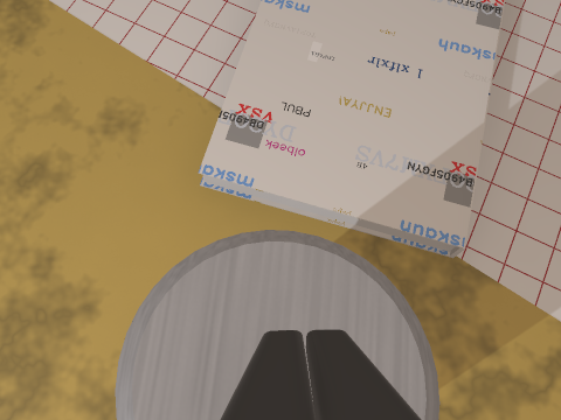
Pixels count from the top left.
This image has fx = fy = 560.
Relative to the can located at 254,298, point 175,221 is further back by 13 cm.
Relative to point 382,313, point 497,76 is further back by 17 cm.
The can located at 254,298 and point 175,221 sit about 14 cm from each other.
The distance of the book located at 361,114 from point 434,162 is about 4 cm.
From where the picture was taken, the book located at 361,114 is about 26 cm away.
Relative to the camera, point 480,229 sits at a depth of 26 cm.
From the viewpoint of this photo, point 434,162 is 25 cm away.
The camera sees point 473,355 at a depth of 24 cm.
